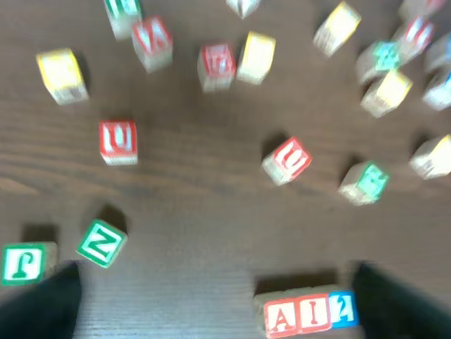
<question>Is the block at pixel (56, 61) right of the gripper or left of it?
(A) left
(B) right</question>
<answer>A</answer>
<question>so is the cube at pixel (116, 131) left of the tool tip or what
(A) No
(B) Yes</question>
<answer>B</answer>
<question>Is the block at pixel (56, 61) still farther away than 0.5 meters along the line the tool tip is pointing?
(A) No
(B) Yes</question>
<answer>A</answer>
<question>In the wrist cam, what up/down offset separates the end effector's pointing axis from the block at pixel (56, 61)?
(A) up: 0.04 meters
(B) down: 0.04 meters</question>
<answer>A</answer>
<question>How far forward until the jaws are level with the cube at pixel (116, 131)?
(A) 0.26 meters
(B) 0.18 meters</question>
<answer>B</answer>
